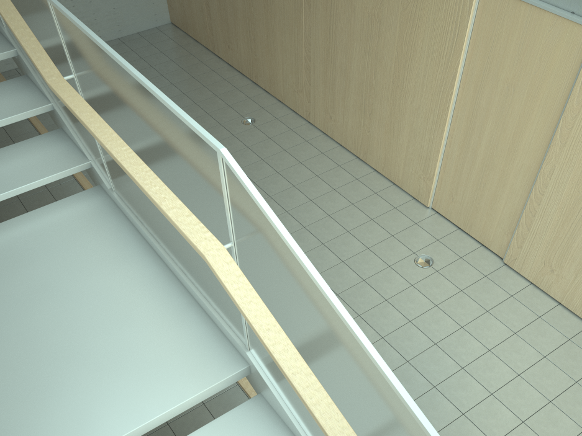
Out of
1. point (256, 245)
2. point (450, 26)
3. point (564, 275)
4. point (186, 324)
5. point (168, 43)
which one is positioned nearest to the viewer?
point (256, 245)

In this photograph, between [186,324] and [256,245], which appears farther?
[186,324]

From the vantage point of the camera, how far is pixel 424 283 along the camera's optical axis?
5.04 meters

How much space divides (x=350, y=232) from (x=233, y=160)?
3975 millimetres

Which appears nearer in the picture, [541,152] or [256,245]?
[256,245]

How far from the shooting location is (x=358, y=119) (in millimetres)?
6440

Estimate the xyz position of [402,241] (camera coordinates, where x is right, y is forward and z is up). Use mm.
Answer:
(1132, 5509, -237)

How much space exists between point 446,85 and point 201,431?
4.02 metres

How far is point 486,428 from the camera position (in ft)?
12.4

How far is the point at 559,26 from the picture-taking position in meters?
4.24

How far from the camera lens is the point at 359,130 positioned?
6.50 m

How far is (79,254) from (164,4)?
7400mm

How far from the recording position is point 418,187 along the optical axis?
5.94 meters

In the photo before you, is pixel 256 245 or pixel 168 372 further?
pixel 168 372

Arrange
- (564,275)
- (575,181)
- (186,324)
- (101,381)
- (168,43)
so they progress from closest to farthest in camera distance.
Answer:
1. (101,381)
2. (186,324)
3. (575,181)
4. (564,275)
5. (168,43)

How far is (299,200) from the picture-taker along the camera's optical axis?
608cm

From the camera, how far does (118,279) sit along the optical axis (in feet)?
9.49

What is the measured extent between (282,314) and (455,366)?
2.90m

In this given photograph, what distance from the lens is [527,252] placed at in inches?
195

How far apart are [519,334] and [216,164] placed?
3658 millimetres

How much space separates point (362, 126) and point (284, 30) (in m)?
1.57

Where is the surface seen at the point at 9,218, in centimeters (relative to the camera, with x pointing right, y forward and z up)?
(-303, 595, -1)

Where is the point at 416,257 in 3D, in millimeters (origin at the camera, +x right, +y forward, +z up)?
(1238, 5325, -377)
